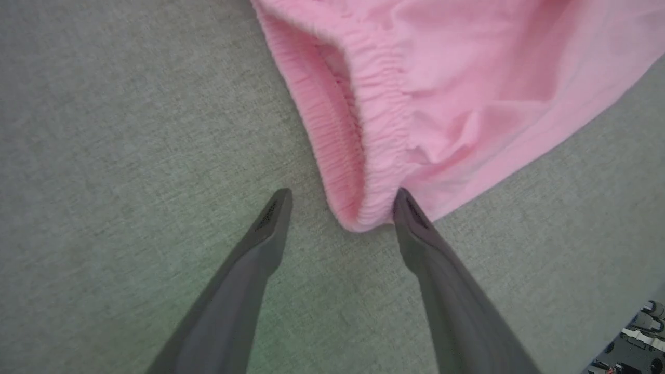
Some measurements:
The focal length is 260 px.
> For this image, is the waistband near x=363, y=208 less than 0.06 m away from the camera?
No.
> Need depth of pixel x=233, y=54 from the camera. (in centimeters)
10.5 cm.
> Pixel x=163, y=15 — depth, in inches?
4.1 in.
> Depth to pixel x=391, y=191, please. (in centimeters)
9.7 cm.
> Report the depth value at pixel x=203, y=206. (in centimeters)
9.8 cm.
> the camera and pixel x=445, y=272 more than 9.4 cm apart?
No.
